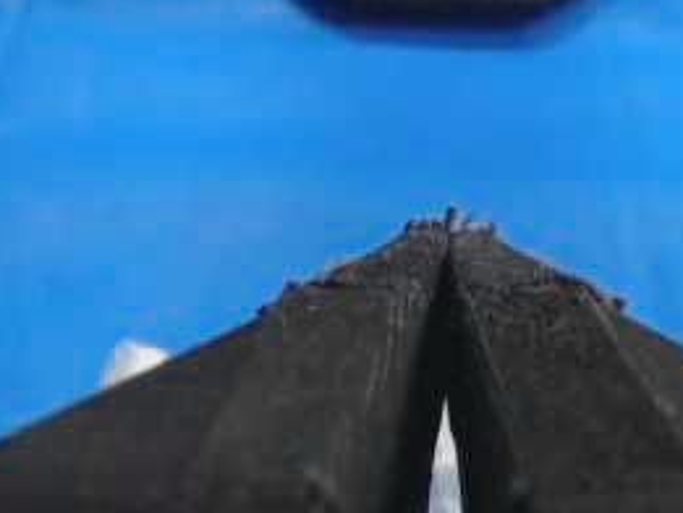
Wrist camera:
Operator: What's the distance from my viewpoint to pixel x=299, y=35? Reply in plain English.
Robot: 73.8 centimetres or so.
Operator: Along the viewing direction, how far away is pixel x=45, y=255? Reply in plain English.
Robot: The depth is 60.8 centimetres.
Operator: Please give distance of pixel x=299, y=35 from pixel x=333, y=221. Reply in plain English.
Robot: Somewhere around 14.4 centimetres.
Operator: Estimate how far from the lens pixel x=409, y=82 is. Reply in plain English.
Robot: Estimated at 70.4 centimetres.
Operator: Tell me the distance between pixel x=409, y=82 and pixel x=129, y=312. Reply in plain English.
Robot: It's about 18.5 centimetres.
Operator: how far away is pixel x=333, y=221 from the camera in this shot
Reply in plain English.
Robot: 62.3 centimetres, roughly.
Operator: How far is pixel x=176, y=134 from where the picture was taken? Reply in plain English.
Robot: I'd say 67.2 centimetres.
